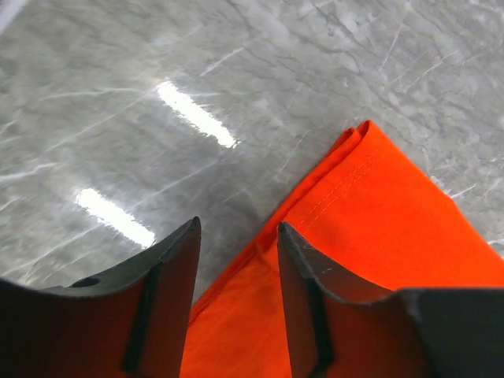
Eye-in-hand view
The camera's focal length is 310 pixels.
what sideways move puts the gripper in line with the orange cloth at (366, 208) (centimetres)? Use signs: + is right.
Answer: 8.4
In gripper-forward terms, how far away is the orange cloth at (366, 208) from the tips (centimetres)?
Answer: 4.3
